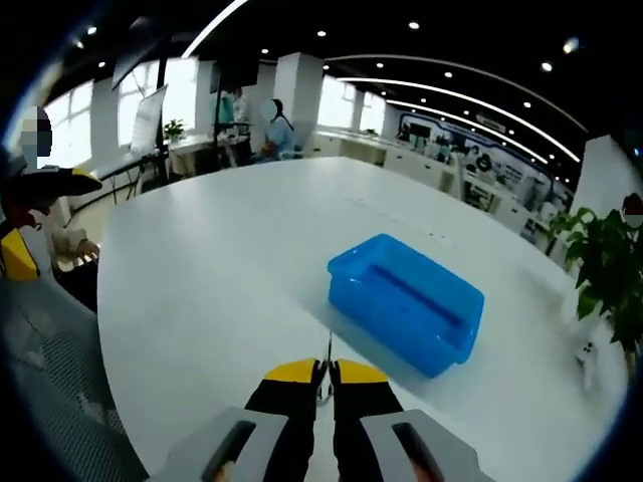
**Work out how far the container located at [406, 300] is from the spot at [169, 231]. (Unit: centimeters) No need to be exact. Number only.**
42

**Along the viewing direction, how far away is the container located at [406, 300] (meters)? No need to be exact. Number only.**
0.26

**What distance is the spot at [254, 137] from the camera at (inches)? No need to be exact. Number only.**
91

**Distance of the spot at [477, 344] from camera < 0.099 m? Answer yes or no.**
no

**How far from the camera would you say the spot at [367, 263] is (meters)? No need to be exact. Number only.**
0.29

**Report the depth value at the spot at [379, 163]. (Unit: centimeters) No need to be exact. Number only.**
360

